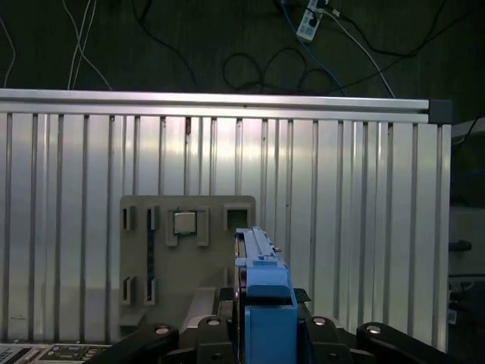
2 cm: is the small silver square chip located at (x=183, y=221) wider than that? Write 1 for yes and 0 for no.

1

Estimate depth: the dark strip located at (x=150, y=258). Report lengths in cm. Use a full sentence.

The camera sees the dark strip located at (x=150, y=258) at a depth of 45.1 cm.

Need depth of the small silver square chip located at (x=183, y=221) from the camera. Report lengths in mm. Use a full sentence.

The camera sees the small silver square chip located at (x=183, y=221) at a depth of 451 mm.

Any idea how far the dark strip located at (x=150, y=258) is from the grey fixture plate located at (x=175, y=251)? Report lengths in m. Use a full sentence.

The actual distance between the dark strip located at (x=150, y=258) and the grey fixture plate located at (x=175, y=251) is close to 0.038 m.

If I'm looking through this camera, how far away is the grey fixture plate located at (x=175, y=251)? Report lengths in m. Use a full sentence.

Looking through the camera, the grey fixture plate located at (x=175, y=251) is about 0.459 m away.

